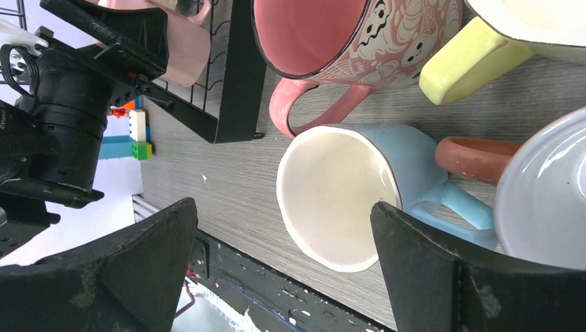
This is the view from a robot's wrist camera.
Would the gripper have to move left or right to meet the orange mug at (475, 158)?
right

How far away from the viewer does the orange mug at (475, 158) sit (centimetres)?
13.8 cm

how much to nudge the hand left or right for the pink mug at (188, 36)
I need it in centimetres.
11.4 cm left

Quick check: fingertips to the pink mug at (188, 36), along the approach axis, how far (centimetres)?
26.0 cm

